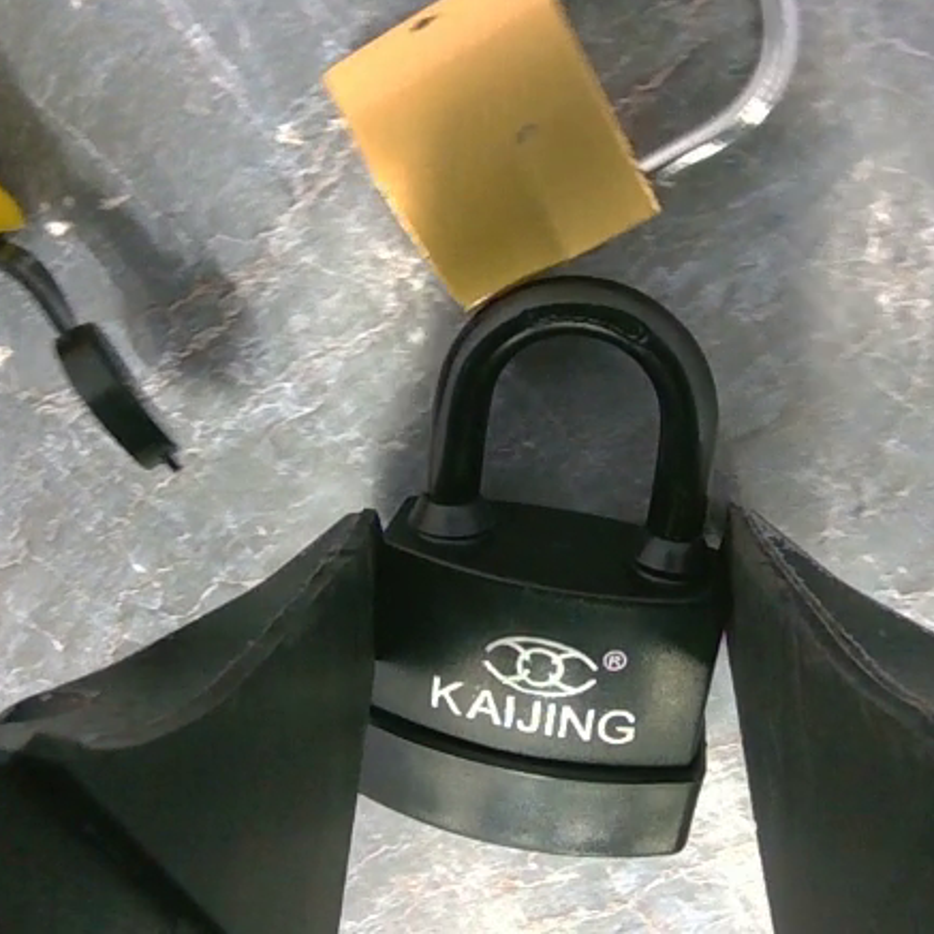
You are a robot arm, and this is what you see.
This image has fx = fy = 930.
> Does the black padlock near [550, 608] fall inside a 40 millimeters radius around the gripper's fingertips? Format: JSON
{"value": true}
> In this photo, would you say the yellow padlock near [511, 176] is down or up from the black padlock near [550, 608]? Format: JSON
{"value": "up"}
